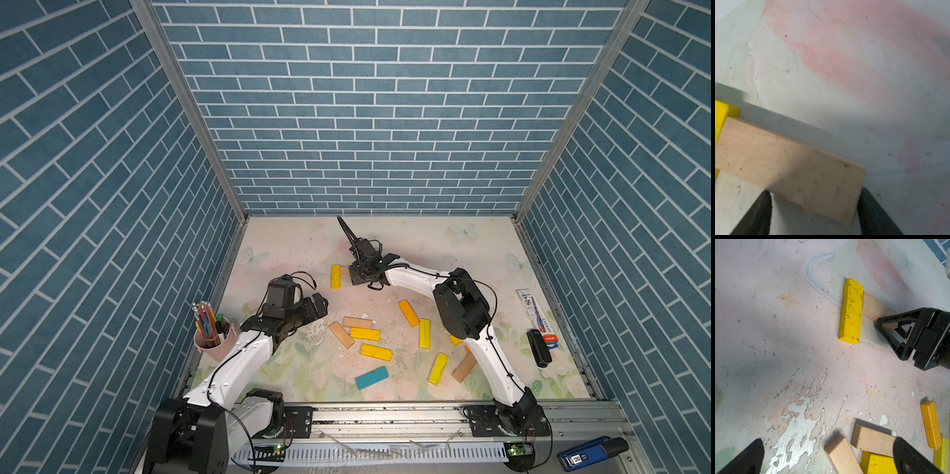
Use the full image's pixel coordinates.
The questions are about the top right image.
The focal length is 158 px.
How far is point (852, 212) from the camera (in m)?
0.081
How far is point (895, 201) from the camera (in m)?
0.096
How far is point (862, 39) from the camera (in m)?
0.116
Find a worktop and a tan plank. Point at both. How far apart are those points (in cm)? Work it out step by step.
Worktop: at (850, 33), depth ≈ 11.8 cm
Tan plank: at (787, 166), depth ≈ 8.7 cm
Difference in the image plane ≈ 9.2 cm
Depth difference = 11.8 - 8.7 = 3.1 cm
Total distance = √(difference in the image plane² + depth difference²) = √(9.2² + 3.1²) = 9.7 cm
